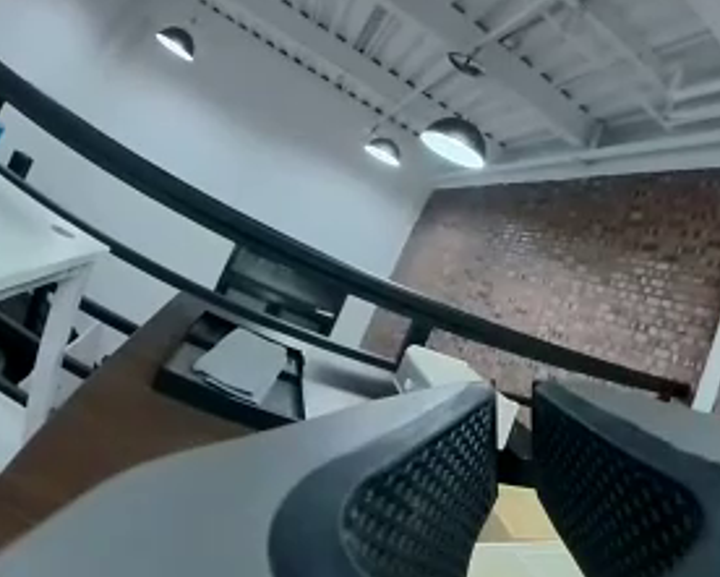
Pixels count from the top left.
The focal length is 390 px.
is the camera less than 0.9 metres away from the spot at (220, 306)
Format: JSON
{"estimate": false}

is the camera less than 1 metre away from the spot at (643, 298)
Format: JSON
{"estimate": false}

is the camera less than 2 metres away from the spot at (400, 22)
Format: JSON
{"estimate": false}

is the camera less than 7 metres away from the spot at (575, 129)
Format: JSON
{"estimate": true}

